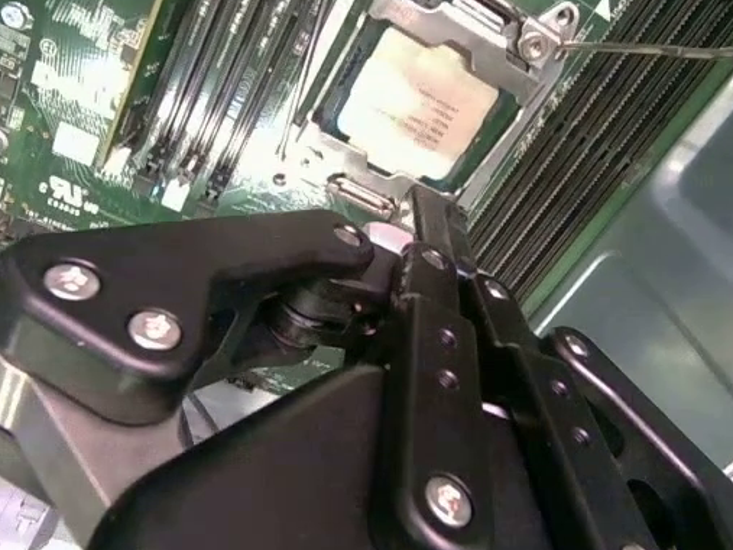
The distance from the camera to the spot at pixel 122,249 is 8 cm.
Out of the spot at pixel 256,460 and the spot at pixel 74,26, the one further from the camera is the spot at pixel 74,26.
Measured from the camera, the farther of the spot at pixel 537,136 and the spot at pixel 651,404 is the spot at pixel 537,136.
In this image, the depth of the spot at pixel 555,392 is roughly 9 cm.
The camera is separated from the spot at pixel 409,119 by 19 cm.
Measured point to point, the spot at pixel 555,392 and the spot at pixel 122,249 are 7 cm apart.
